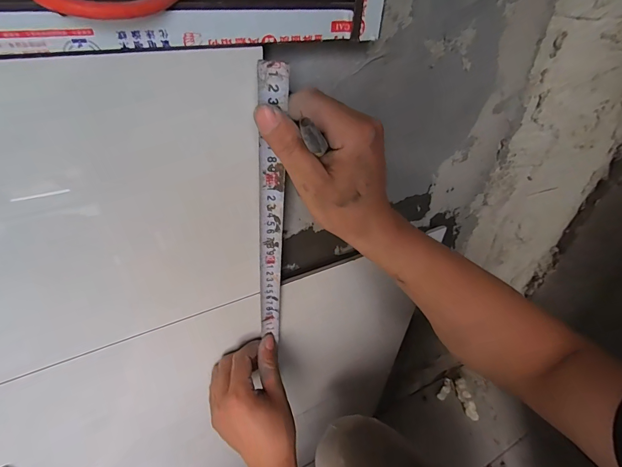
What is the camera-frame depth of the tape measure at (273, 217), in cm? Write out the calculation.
Opposite edges: (273, 60), (277, 340)
Actual size across the view ≈ 28.3 cm
Apparent size = sqrt((277 - 273)^2 + (340 - 60)^2) = 280 px
Focal length ≈ 360 px
Distance from the camera = focal length * actual size / apparent size = 360 * 28.3 / 280 = 36.4 cm
